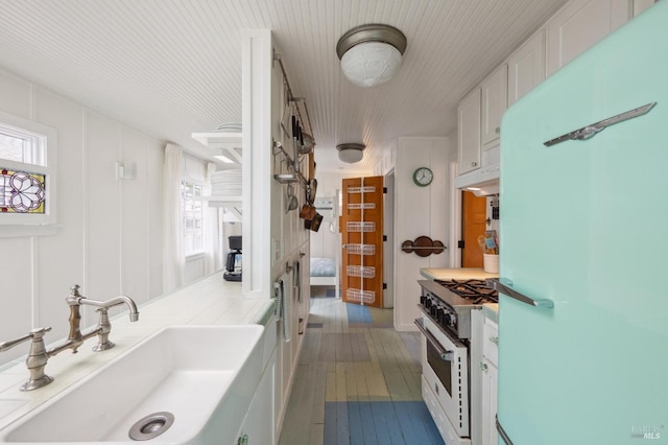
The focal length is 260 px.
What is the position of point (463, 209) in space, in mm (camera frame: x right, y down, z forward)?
(1534, -154, 3098)

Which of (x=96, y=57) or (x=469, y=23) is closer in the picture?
(x=469, y=23)

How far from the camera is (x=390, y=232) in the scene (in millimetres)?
4250

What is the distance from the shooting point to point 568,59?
1198 millimetres

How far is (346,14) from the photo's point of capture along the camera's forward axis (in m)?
1.31

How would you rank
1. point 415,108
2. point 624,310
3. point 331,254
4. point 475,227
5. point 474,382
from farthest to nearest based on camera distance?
1. point 331,254
2. point 475,227
3. point 415,108
4. point 474,382
5. point 624,310

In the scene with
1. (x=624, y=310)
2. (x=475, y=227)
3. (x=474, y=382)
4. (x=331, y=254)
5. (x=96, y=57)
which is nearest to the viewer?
(x=624, y=310)

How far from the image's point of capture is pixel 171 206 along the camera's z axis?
374cm

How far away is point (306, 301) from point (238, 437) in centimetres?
258

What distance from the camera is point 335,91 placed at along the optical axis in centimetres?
213

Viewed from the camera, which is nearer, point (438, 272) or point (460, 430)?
point (460, 430)

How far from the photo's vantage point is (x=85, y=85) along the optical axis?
2.06 m

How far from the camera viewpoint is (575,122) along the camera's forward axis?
614 mm

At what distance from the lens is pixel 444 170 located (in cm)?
326

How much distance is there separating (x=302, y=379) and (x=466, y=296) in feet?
5.07

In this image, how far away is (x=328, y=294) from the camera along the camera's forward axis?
496 centimetres

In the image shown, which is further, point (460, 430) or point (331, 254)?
point (331, 254)

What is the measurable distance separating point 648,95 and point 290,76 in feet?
6.24

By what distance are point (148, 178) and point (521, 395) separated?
412 centimetres

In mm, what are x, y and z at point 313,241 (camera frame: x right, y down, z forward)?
(-468, 444, 6035)

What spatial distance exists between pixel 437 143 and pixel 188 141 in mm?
3359

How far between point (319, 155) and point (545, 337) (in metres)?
4.03

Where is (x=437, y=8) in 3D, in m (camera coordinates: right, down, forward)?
(0.50, -1.03, 1.27)
